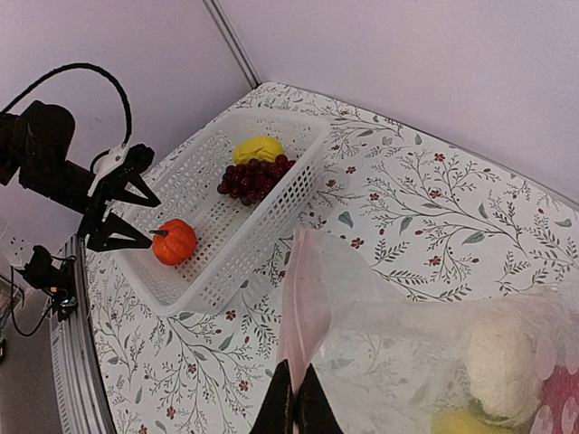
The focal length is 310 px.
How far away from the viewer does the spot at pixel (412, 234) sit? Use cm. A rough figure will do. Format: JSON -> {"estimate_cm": 38}
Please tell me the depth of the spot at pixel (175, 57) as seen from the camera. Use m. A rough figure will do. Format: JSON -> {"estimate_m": 0.74}
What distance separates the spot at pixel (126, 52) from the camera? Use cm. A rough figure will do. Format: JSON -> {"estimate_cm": 65}
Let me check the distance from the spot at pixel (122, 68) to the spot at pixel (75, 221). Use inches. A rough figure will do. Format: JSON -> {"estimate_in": 19}
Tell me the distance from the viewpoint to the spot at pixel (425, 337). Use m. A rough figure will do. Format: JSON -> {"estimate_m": 0.29}
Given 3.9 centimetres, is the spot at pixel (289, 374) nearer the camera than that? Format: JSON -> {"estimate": false}
